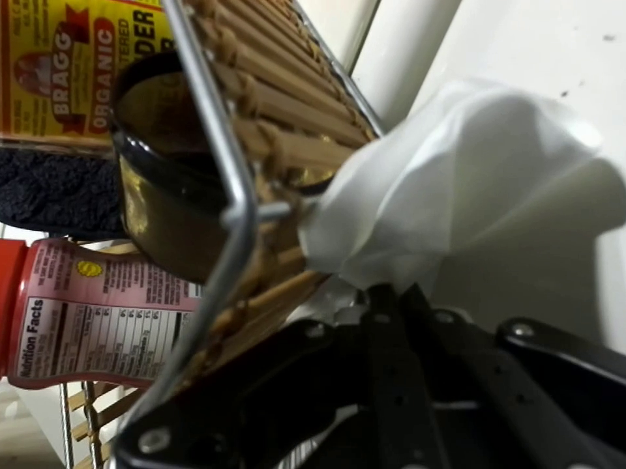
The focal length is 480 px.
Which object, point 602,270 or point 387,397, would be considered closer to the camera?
point 387,397

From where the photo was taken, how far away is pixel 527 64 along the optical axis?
148 mm

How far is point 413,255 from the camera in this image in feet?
0.465

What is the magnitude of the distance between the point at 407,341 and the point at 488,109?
0.060 meters

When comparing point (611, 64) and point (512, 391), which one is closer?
point (512, 391)

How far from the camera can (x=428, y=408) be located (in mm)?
87

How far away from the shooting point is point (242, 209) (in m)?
0.072

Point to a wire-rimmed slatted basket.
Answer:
(293, 107)

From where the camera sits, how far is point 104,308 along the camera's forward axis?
8.25 inches

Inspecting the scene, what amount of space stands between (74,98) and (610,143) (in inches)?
7.26

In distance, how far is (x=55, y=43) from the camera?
6.99 inches

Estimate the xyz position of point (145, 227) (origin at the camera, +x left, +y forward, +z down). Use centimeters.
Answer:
(5.7, 16.2, -0.2)

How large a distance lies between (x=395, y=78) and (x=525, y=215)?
0.081 meters

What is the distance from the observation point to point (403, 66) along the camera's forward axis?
192mm

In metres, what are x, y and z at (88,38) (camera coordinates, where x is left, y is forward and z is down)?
(0.087, 0.183, -0.075)

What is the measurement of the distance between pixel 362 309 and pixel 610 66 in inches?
3.68

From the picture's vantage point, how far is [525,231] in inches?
5.80

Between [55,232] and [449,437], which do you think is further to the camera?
[55,232]

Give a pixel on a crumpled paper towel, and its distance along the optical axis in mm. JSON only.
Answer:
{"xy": [462, 182], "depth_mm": 130}
